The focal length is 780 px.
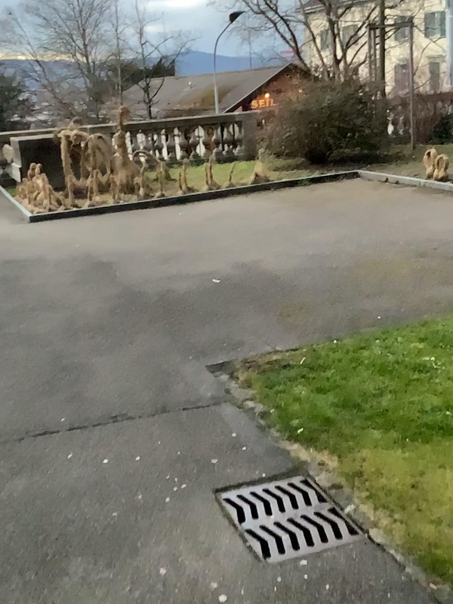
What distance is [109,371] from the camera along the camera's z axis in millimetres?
4425

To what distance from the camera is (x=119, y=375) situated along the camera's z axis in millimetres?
4363

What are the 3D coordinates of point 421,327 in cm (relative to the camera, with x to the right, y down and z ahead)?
(116, 15, 468)

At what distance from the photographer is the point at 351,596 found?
93.4 inches

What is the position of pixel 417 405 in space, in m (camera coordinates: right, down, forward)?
(0.88, 0.47, 3.62)

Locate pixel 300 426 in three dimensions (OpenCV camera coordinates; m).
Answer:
(0.33, 0.57, 3.57)

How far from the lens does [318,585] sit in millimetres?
2438

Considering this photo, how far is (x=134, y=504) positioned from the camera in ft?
9.84

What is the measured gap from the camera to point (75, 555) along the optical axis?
2.68 meters

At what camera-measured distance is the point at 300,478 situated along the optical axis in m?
3.12

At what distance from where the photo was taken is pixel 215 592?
2.45 metres

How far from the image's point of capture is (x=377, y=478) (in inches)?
119
